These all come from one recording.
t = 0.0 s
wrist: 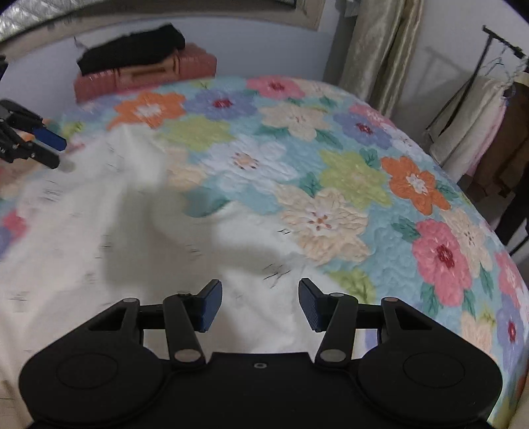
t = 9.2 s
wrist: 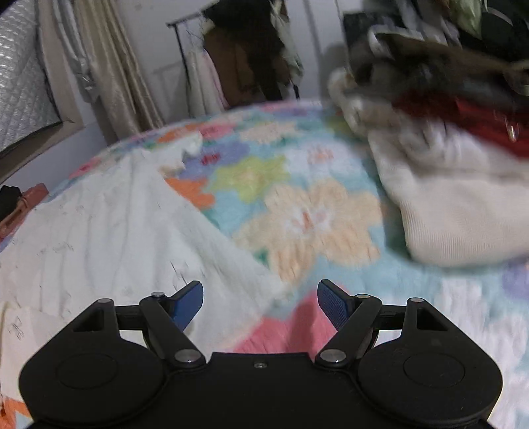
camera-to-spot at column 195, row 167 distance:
0.437 metres
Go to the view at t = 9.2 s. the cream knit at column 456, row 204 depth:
0.179 metres
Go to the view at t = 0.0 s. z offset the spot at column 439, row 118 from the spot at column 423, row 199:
0.337 metres
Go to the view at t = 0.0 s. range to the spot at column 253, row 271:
0.253 metres
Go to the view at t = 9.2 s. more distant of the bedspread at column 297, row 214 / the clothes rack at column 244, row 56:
the clothes rack
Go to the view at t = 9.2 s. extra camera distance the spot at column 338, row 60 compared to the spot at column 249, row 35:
0.254 metres
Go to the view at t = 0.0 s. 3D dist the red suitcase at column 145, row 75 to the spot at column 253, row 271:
0.631 metres
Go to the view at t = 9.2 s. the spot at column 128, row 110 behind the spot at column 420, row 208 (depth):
0.953 metres
